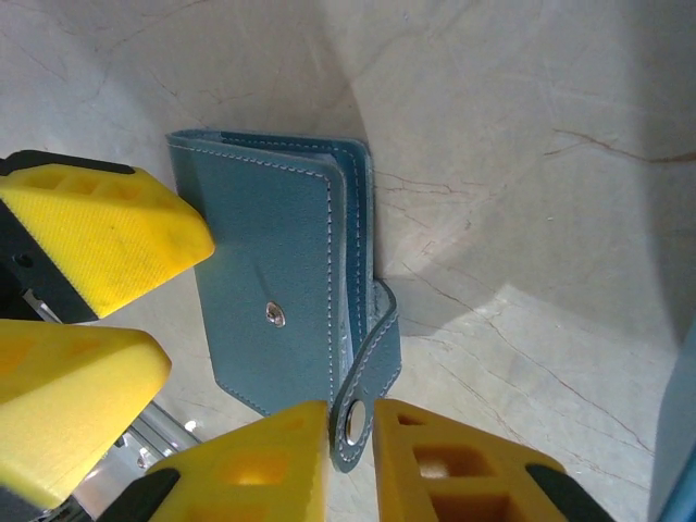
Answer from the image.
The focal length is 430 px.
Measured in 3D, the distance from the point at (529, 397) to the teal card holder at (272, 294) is 8.0cm.
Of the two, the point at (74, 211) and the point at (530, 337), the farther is the point at (74, 211).
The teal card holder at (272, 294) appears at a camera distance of 13.4cm.
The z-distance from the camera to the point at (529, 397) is 11.5cm.
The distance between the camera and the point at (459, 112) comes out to 9.5cm.
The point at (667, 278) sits 8.4cm from the camera.
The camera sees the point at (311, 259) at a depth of 11.8cm.
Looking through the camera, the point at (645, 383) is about 9.5cm away.
